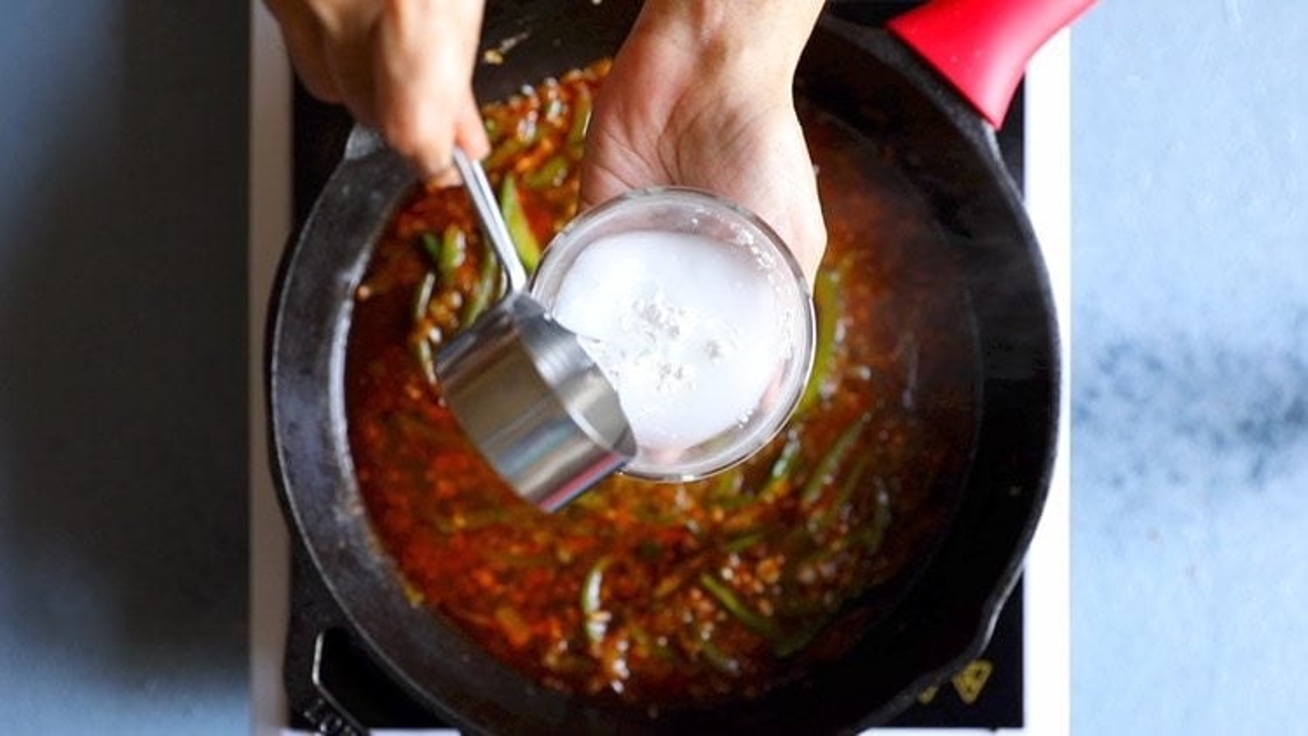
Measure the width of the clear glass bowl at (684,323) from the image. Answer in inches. 3.5 inches
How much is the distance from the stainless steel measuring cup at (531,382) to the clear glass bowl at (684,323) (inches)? 2.2 inches
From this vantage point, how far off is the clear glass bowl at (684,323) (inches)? 26.9 inches
